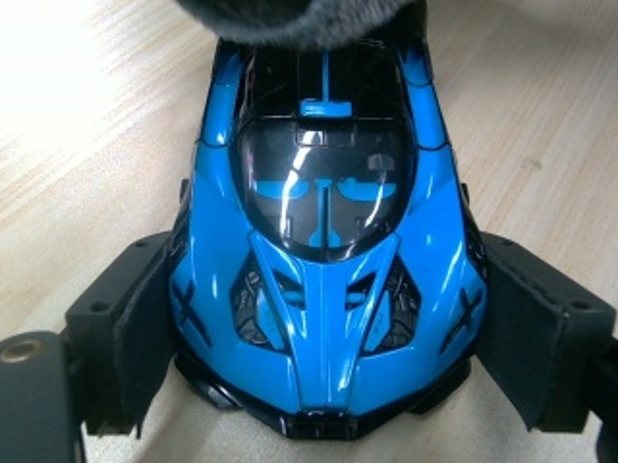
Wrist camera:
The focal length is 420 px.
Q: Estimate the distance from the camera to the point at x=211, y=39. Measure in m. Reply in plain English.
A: Estimated at 0.161 m.
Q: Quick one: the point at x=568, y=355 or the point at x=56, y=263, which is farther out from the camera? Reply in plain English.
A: The point at x=56, y=263 is more distant.
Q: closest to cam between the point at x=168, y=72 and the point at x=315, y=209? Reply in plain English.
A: Should be the point at x=315, y=209.
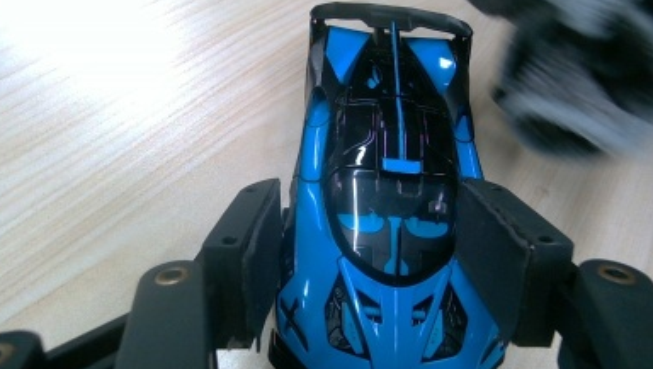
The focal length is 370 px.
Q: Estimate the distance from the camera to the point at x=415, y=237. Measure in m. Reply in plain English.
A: Estimated at 0.100 m.
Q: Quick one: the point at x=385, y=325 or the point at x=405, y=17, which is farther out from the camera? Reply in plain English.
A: The point at x=405, y=17 is more distant.
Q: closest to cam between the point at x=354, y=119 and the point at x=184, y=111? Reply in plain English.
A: Should be the point at x=354, y=119.
